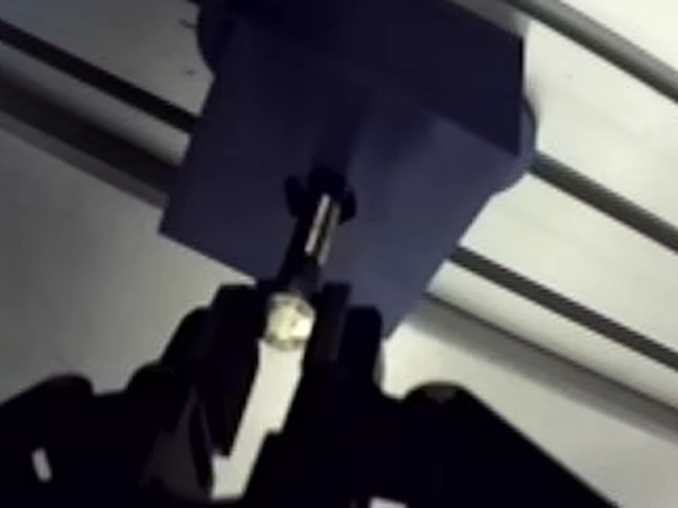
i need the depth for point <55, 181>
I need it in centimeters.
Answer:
about 30.1 cm
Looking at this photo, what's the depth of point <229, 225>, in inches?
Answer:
about 8.6 in
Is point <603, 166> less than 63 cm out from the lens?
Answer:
yes
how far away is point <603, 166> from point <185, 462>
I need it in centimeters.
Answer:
about 18.6 cm
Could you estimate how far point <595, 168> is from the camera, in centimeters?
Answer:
about 26.3 cm
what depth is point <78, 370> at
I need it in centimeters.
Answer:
about 37.7 cm
